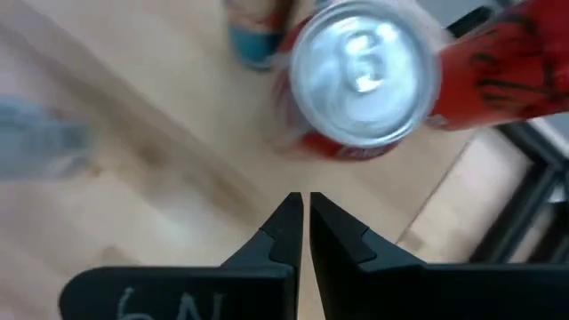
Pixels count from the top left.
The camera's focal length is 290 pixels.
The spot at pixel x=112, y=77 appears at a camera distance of 25.0 centimetres.
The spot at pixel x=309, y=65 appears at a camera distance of 10.3 centimetres.
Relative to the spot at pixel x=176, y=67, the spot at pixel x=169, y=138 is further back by 4.0 centimetres.
